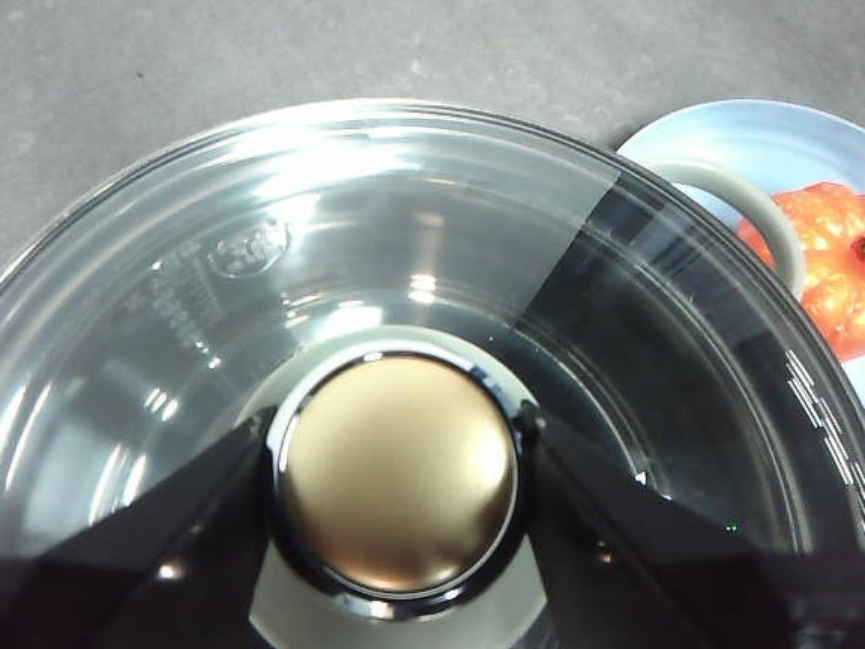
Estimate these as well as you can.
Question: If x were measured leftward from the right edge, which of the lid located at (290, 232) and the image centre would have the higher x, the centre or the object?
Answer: the object

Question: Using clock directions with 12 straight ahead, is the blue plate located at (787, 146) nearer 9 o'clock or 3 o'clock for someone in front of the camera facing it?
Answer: 9 o'clock

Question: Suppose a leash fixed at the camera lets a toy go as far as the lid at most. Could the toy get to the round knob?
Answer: yes

